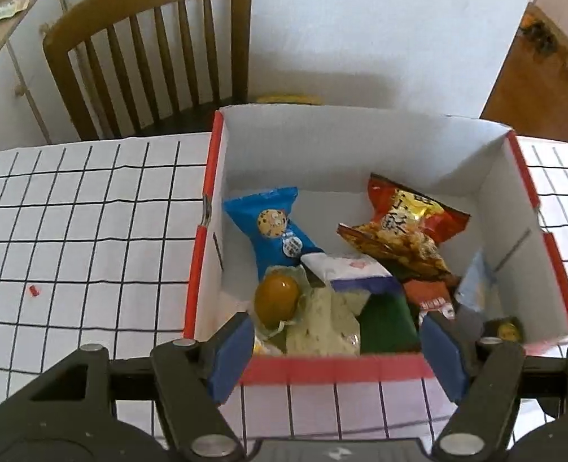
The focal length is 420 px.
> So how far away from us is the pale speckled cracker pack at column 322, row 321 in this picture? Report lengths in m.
0.327 m
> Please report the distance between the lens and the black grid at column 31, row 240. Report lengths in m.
0.405 m
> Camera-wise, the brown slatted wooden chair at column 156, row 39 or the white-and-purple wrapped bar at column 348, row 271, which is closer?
the white-and-purple wrapped bar
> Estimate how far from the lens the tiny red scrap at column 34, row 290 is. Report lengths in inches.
14.7 in
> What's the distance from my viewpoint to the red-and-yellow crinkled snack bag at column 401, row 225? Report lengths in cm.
34.7 cm
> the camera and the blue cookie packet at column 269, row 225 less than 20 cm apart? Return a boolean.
false
